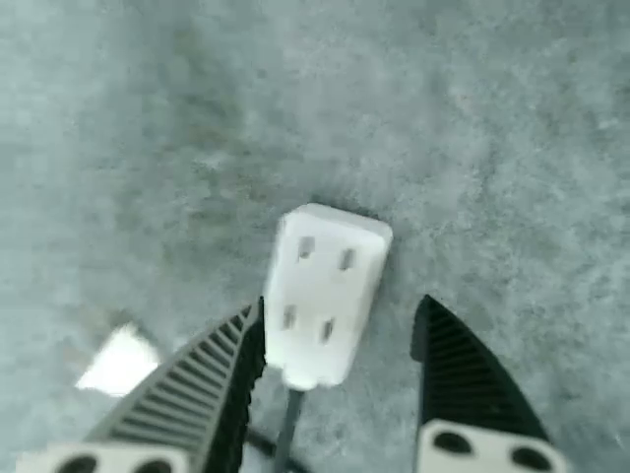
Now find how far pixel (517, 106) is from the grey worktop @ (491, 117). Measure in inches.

0.3 in

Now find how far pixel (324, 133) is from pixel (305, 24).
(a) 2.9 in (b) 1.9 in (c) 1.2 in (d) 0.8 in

c

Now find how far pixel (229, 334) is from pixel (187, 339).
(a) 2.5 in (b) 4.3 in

a

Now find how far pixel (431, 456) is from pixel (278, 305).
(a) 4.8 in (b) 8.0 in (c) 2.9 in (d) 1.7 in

c

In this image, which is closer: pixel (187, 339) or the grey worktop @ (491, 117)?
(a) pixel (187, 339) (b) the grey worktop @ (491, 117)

b

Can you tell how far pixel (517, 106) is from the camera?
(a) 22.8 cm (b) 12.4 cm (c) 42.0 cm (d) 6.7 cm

b

